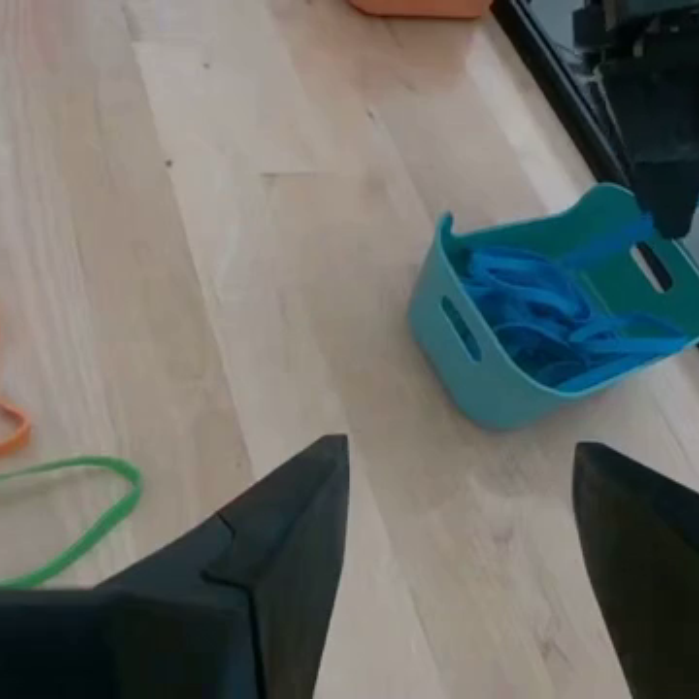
Is 200 millimetres more than the distance from the fingertips to the corner teal basket @ <496, 391>? (Y/N) Y
